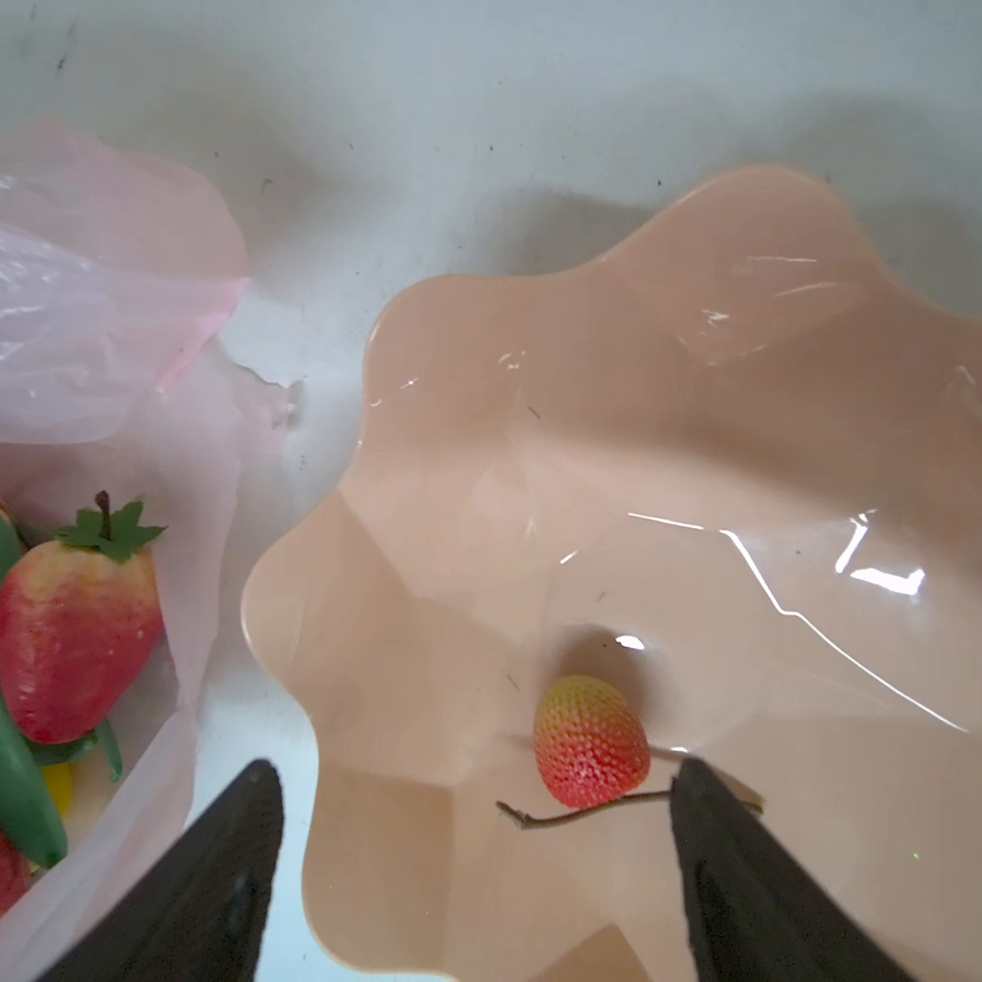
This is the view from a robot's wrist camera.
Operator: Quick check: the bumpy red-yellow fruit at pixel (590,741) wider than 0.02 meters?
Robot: Yes.
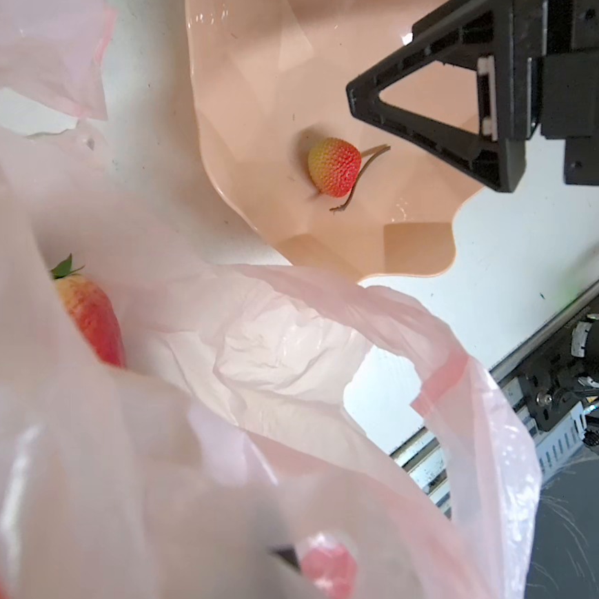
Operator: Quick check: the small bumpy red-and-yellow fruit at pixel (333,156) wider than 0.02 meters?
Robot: Yes.
